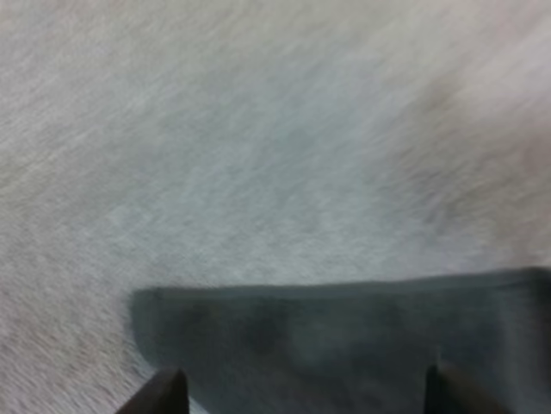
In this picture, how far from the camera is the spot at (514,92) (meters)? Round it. 0.34 meters.
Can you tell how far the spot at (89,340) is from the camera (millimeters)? 249 millimeters.
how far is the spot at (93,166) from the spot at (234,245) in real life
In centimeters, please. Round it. 8 centimeters.
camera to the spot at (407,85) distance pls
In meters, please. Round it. 0.32 meters.
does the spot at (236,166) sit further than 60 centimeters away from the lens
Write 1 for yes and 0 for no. 0
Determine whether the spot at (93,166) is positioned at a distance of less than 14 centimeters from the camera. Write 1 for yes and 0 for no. 0
